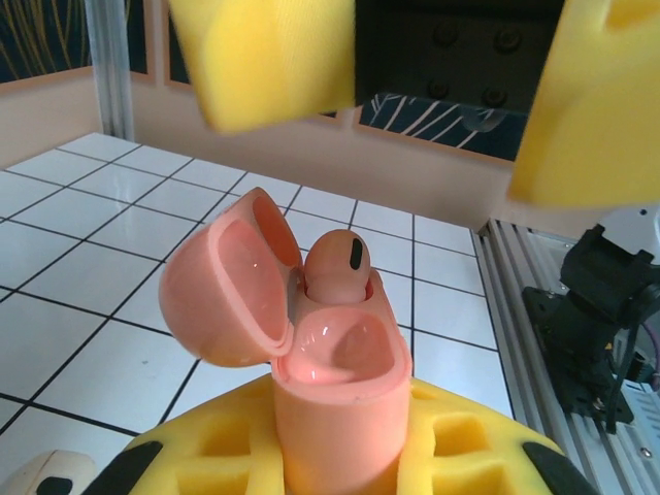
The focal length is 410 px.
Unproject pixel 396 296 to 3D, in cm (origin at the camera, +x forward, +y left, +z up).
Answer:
(50.7, -8.5, -5.8)

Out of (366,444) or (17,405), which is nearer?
(366,444)

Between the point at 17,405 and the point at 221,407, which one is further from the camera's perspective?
the point at 17,405

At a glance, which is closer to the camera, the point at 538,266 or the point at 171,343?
the point at 171,343

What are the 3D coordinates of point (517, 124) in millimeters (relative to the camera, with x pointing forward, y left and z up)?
(663, -310, 205)

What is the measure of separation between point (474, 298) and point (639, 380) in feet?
0.651

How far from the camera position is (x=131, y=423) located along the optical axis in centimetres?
31.2

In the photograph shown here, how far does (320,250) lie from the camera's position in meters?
0.087

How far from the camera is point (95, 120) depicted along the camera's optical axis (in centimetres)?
74.1

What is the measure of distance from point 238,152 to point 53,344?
50.1cm

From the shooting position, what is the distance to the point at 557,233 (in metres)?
0.741

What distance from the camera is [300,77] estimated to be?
3.05 inches

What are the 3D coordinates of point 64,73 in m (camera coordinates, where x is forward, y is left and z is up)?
(0.645, 0.421, 0.281)

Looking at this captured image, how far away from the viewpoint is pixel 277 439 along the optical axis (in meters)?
0.063

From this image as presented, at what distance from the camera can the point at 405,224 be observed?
670mm

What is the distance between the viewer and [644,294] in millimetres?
376

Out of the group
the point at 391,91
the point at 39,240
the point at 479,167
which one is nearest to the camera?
the point at 391,91

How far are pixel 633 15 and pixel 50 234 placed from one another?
0.567 metres

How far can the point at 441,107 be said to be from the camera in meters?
0.670

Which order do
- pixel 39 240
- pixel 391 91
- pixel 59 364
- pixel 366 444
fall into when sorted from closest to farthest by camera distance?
pixel 366 444
pixel 391 91
pixel 59 364
pixel 39 240

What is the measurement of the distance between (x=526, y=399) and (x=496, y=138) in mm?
442

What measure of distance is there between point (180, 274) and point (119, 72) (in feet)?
2.690

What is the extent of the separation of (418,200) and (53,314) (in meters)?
0.588
